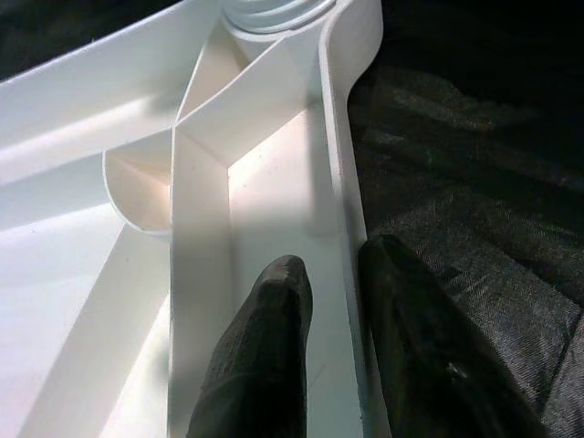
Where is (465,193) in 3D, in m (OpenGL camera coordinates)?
(0.053, 0.008, -0.113)

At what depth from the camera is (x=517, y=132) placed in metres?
0.114

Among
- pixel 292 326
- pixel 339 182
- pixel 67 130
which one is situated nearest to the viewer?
pixel 292 326

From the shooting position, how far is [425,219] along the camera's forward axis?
0.381 ft

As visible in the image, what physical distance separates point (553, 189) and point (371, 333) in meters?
0.068

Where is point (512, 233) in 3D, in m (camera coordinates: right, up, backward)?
(0.062, -0.004, -0.104)

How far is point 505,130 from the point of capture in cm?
11.5

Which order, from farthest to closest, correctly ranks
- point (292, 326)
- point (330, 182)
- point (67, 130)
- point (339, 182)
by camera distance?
point (67, 130)
point (330, 182)
point (339, 182)
point (292, 326)

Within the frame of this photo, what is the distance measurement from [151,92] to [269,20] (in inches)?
4.05

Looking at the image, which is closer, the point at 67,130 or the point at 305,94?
the point at 305,94

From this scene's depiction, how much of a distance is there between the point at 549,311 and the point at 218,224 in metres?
0.110

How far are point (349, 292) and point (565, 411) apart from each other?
5.7 cm

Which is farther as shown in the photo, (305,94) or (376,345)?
(305,94)

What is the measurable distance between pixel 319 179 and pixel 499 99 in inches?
2.53

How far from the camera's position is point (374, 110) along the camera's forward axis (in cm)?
13.9

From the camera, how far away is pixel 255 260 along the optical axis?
0.140m

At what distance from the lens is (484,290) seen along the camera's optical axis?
0.102m

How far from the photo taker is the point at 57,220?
20.0cm

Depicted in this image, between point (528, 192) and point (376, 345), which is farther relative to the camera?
point (528, 192)

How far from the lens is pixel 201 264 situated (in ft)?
0.428

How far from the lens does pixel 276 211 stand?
0.142 m

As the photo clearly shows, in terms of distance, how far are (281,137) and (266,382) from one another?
4.28 inches

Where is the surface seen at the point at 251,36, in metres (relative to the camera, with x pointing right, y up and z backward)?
(-0.015, 0.065, -0.131)
